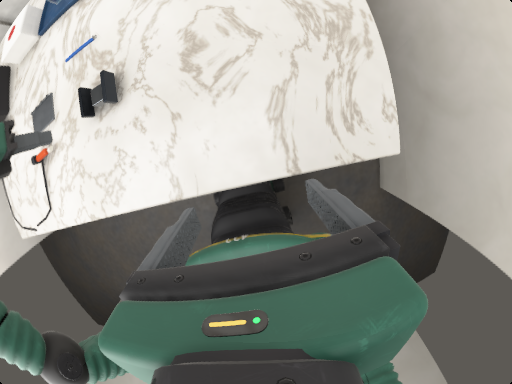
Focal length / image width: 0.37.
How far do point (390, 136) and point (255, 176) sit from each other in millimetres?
400

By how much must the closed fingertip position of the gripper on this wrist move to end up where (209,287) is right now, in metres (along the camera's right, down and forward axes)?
(-0.012, 0.021, -0.124)

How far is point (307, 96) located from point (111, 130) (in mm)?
521

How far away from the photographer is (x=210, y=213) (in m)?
1.417

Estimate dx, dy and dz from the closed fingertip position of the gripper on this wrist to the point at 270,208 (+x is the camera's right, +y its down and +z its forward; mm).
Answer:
(55, 45, 482)

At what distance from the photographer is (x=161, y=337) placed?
4.0 centimetres

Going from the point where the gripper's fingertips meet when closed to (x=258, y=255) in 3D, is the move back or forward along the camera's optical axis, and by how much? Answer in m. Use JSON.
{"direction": "back", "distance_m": 0.112}

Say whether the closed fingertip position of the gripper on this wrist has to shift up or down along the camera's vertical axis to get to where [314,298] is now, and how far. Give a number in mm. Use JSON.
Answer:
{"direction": "down", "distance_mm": 17}

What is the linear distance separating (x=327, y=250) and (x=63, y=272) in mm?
3637

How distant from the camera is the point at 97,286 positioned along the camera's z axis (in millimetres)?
1735

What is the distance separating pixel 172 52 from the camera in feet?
1.153

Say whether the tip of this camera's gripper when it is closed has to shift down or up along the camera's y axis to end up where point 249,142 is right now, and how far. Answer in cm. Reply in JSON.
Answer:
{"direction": "up", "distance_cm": 12.8}

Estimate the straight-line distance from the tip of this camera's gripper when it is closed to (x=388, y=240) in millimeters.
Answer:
131

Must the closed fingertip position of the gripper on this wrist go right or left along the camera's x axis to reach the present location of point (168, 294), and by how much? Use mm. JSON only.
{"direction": "left", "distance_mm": 28}

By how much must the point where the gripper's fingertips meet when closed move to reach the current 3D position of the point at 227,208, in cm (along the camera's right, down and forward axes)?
(-10.2, 4.9, 52.7)

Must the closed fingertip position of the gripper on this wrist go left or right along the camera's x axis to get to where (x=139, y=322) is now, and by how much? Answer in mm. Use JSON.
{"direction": "left", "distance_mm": 35}

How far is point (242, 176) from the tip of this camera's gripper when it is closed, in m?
0.281

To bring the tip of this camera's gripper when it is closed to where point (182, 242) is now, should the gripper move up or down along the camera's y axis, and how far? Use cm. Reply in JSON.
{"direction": "down", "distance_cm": 2.7}

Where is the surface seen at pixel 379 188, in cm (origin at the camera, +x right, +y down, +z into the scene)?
(104.9, -3.0, 139.8)

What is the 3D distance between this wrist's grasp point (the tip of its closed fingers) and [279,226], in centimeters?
48.8
